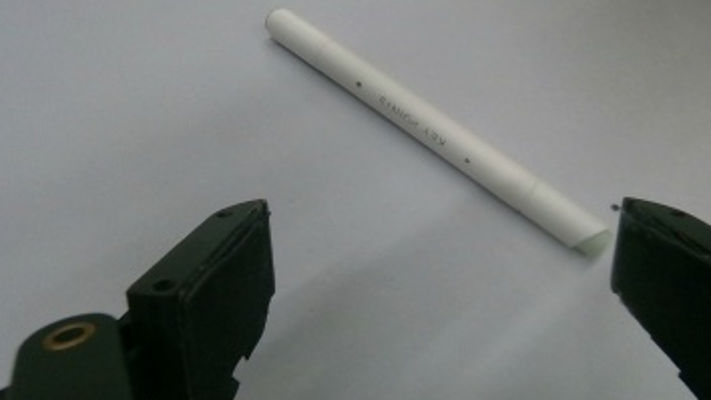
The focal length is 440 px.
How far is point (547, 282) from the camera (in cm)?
13.8
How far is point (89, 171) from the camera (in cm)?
13.8
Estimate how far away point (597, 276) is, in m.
0.141
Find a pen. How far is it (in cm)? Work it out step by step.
Location: (432, 127)
Endpoints: (269, 13), (603, 248)
Size in pixels = sqrt((603 - 269)^2 + (248 - 13)^2) = 408 px
Real size: about 14.5 cm
Distance from the camera = focal length * real size / size in pixels = 440 * 14.5 / 408 = 15.6 cm
